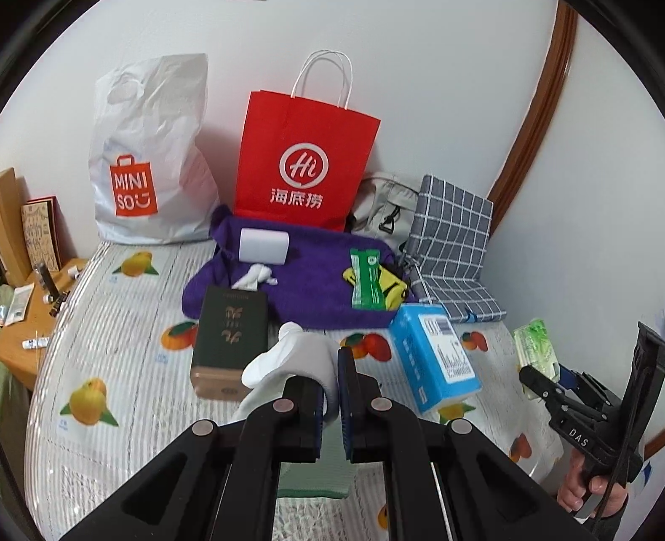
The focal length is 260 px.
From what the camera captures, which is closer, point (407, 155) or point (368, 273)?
point (368, 273)

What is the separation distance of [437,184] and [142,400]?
1.940ft

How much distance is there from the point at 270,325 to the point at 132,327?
0.654 ft

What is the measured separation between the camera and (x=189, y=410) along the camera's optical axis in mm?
222

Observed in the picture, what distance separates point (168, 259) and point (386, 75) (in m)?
0.560

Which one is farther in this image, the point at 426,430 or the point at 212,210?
the point at 212,210

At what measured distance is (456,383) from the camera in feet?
0.948

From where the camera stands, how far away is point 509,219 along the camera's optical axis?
661 mm

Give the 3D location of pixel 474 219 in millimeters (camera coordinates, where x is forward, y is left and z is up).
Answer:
(551, -340, 129)

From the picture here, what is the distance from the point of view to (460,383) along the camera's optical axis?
290mm

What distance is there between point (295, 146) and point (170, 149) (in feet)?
0.670

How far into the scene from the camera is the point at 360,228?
56.7cm

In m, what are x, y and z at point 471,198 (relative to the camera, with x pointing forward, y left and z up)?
(0.530, -0.325, 0.173)

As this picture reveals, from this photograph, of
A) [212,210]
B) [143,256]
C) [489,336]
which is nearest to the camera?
[143,256]

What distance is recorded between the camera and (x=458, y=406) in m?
0.324

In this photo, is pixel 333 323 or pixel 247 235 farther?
pixel 247 235

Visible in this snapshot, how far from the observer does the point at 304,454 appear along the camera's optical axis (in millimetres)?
58

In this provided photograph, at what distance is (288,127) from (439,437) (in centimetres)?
43.7

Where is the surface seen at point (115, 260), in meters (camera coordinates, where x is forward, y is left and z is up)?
(0.328, 0.371, 0.025)

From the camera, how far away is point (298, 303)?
34.6 centimetres

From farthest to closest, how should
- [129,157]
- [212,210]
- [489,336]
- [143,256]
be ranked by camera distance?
[489,336]
[212,210]
[143,256]
[129,157]

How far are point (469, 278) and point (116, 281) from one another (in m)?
0.758

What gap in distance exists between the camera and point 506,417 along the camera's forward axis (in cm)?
32.2
